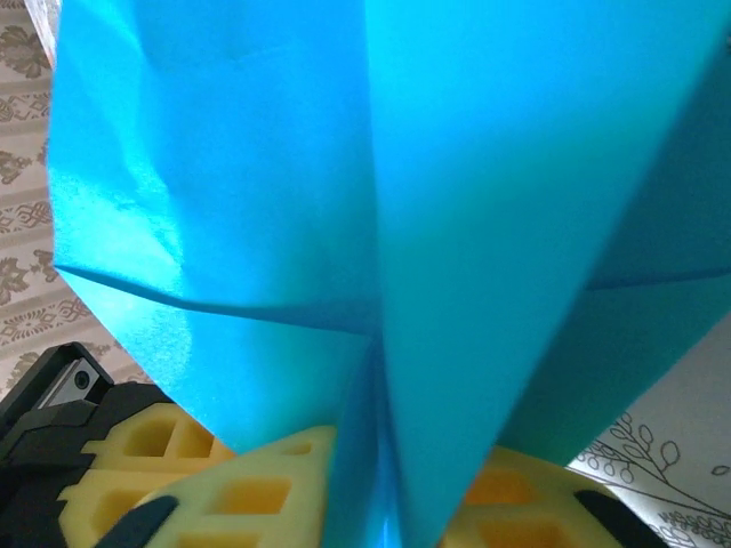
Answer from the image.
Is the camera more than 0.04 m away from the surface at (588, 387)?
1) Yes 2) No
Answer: 1
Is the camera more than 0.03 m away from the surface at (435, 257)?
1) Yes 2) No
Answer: 1
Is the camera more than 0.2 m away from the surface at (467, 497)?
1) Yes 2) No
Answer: 2
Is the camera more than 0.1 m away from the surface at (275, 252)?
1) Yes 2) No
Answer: 2
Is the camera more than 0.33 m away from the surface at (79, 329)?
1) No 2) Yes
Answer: 2
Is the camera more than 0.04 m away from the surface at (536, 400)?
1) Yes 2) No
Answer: 1
